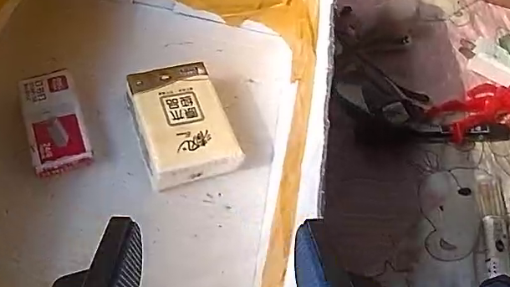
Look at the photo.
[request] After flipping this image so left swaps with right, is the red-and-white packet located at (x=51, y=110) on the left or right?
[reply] Right
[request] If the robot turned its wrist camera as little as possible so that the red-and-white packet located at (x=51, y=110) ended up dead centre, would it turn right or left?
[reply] Left
